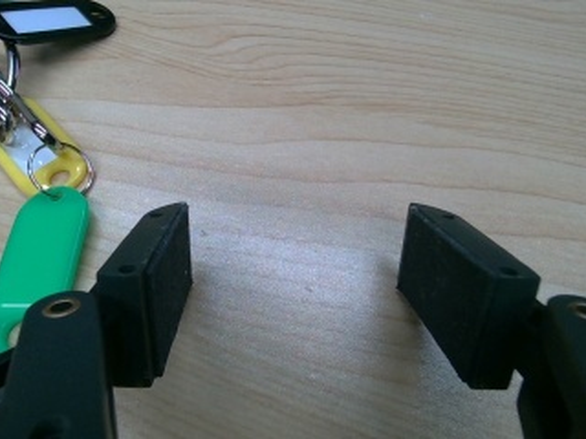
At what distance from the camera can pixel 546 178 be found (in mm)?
133

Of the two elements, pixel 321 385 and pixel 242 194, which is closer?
pixel 321 385

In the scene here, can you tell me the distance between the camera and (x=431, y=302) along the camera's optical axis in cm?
8.4

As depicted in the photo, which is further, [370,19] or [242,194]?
[370,19]

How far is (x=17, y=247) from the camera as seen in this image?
10.1 centimetres

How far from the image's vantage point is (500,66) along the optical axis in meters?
0.156

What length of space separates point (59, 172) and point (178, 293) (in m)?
0.068

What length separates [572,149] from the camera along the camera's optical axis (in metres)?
0.139

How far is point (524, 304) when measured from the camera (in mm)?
68

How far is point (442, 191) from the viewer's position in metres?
0.128

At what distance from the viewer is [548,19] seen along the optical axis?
171 mm

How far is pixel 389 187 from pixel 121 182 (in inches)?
3.29

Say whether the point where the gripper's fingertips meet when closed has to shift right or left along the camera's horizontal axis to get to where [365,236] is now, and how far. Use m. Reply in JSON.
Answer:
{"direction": "right", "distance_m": 0.021}

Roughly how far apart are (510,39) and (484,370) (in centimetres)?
14.5

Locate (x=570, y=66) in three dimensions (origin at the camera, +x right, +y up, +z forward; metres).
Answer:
(0.105, 0.058, 0.159)

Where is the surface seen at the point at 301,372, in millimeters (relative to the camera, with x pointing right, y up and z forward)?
(2, -38, 99)

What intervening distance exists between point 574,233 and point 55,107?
0.173 m

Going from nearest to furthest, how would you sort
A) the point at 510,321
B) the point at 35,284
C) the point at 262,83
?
the point at 510,321 < the point at 35,284 < the point at 262,83

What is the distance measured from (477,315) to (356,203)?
0.058m

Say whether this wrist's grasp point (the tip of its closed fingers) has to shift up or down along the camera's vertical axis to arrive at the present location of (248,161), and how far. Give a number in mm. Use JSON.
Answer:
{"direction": "up", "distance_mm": 25}

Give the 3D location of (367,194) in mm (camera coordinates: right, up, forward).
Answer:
(23, 8, 125)

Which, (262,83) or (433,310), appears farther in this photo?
(262,83)

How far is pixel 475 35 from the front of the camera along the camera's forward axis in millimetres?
164

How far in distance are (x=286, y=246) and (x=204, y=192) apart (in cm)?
3.1

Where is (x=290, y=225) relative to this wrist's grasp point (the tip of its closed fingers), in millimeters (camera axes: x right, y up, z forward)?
(-1, 5, 5)

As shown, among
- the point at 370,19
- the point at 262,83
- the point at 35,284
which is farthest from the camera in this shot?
the point at 370,19

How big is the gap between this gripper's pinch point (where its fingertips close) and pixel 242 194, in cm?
2.3
